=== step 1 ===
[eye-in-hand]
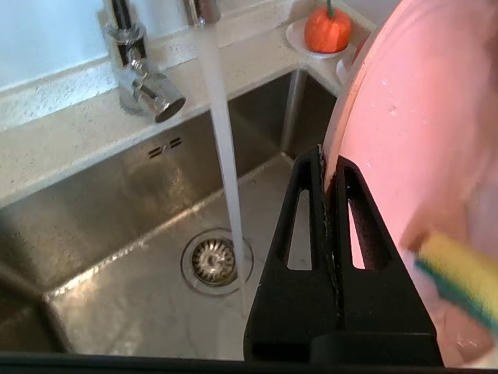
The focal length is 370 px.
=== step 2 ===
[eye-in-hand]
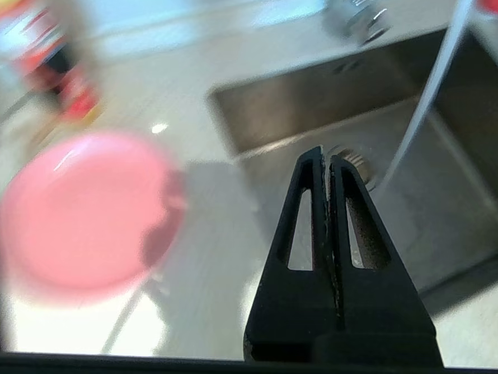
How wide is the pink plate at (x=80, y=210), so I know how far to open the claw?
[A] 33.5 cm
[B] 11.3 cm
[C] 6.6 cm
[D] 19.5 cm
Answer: [D] 19.5 cm
